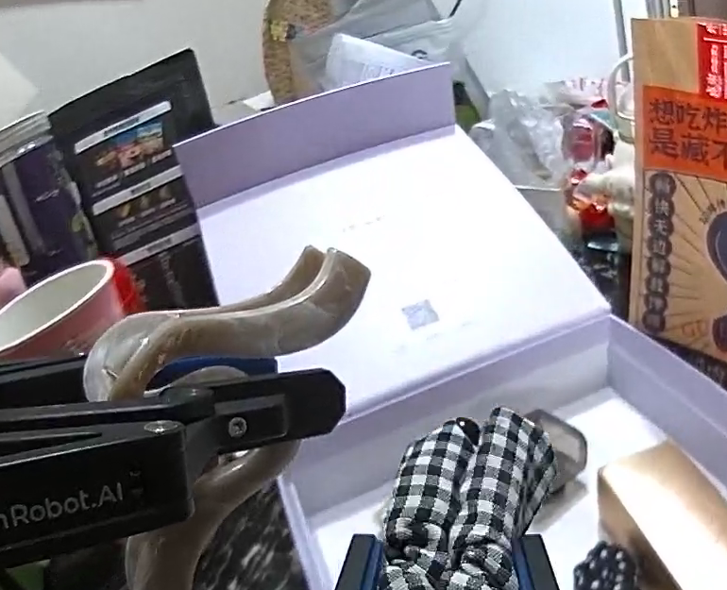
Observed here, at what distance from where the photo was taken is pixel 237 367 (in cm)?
16.6

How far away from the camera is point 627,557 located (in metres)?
0.22

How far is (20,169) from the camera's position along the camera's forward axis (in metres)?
0.33

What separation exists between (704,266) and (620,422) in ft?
0.37

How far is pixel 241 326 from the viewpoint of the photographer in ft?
0.52

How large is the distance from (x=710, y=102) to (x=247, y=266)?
299mm

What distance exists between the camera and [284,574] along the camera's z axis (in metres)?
0.30

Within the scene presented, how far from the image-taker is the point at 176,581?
151mm

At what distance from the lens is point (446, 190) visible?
42.0 cm

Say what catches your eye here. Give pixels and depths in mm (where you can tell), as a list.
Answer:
- dark dotted scrunchie (611, 584): 208 mm
- black-and-white checked scrunchie (460, 565): 100 mm
- gold box (686, 547): 199 mm
- small grey case (568, 457)

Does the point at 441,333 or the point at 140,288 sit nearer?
the point at 441,333

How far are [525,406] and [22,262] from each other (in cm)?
34.8

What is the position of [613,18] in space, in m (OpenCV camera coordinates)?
(0.405, -0.501, 0.866)

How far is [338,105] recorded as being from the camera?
439 mm

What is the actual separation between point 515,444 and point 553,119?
45.5 cm

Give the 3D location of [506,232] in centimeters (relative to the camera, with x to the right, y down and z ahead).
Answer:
(9.6, -4.4, 38.6)

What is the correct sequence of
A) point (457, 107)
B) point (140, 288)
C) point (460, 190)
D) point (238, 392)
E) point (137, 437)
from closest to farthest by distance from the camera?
point (137, 437)
point (238, 392)
point (460, 190)
point (140, 288)
point (457, 107)

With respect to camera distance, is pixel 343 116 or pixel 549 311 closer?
pixel 549 311
